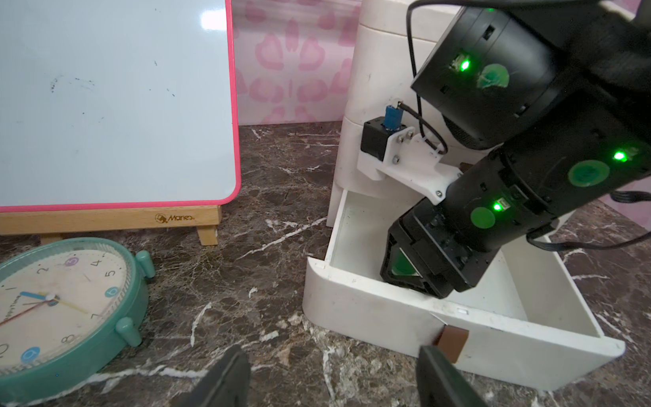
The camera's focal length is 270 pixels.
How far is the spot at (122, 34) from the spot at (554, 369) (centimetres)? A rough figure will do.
46 centimeters.

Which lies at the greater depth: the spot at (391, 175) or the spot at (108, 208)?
The spot at (108, 208).

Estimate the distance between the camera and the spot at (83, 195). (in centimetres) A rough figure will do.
27 centimeters.

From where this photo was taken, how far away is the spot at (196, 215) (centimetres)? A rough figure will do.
29 centimeters.

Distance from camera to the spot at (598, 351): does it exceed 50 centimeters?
Nope.

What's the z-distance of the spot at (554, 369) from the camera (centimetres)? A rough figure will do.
22 centimeters.

